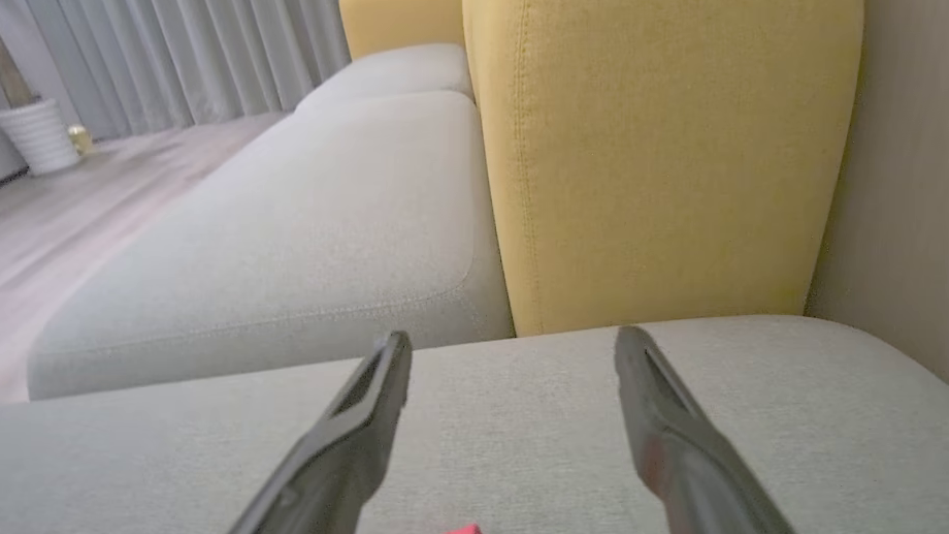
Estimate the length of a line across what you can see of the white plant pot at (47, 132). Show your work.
Actual size ~ 27.2 cm
Edges: (16, 145), (64, 125)
Size in the image = sqrt((64 - 16)**2 + (145 - 125)**2) = 52 px
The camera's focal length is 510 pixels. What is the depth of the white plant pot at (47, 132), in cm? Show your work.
Depth = focal length * actual size / size in the image = 510 * 27.2 / 52 = 266.8 cm
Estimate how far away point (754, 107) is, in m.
0.40
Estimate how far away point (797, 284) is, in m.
0.50
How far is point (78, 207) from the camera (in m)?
2.17
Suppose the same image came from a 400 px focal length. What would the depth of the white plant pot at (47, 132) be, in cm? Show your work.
Depth = focal length * actual size / size in the image = 400 * 27.2 / 52 = 209.2 cm
